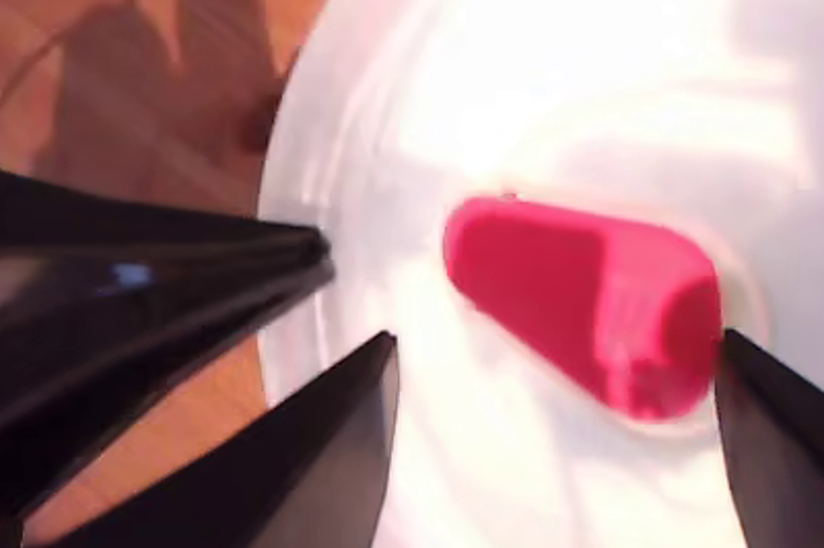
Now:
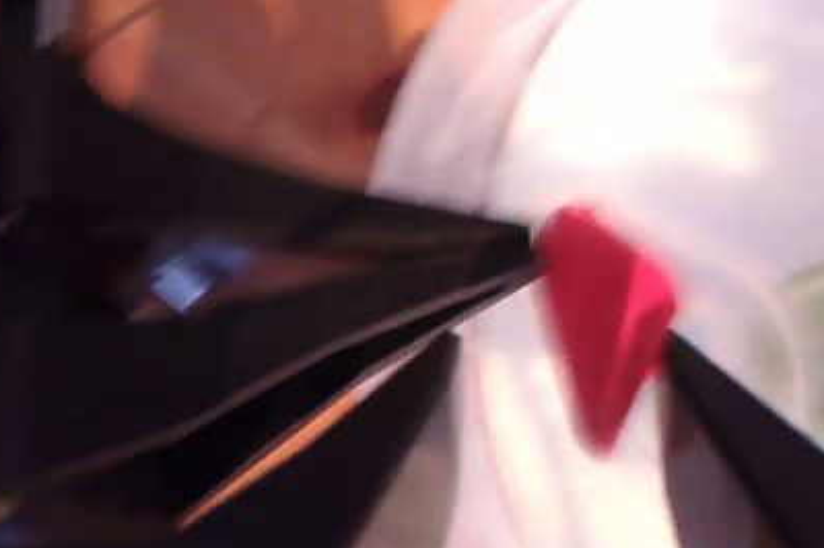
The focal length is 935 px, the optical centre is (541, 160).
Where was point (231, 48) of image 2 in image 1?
[133, 77]
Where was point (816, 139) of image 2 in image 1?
[621, 138]
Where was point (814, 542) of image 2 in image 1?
on the gripper
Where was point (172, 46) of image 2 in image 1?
[81, 77]
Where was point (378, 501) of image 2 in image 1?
on the gripper
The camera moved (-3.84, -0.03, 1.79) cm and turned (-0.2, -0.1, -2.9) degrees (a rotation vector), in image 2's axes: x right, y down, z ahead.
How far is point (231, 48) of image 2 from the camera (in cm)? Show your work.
In image 1: (133, 77)
Lens distortion: small
Corrected for the turn = (133, 77) rotated by (0.2, 0.1, 2.9) degrees = (140, 53)
Shift in x = 140 - 231 = -91 px
Pixels from centre = 140 - 541 = -401 px
Depth = (focal length × move right - pixels from centre × move ahead) / shift = (935 × (-3.84) - (-401) × 1.79) / (-91) = (-3590.4 - (-717.79)) / (-91) = -2872.61 / (-91) = 31.6 cm
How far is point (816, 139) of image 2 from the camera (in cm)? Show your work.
In image 1: (621, 138)
Lens distortion: small
Corrected for the turn = (621, 138) rotated by (0.2, 0.1, 2.9) degrees = (624, 139)
Shift in x = 624 - 816 = -192 px
Pixels from centre = 624 - 541 = 83 px
Depth = (focal length × move right - pixels from centre × move ahead) / shift = (935 × (-3.84) - 83 × 1.79) / (-192) = (-3590.4 - 148.57) / (-192) = -3738.97 / (-192) = 19.5 cm
